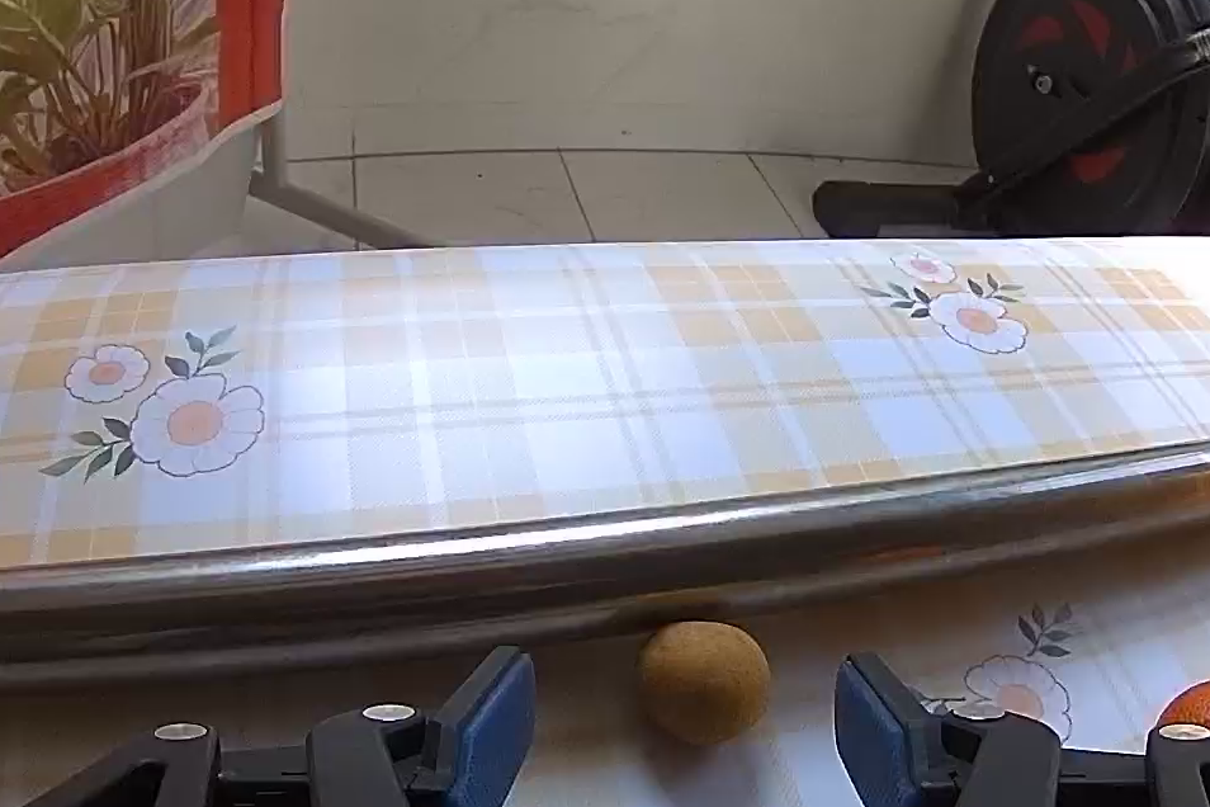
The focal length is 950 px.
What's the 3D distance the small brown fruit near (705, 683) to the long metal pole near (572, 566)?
0.037 m
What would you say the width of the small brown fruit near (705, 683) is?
0.027 m
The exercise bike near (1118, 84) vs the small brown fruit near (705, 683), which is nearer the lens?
the small brown fruit
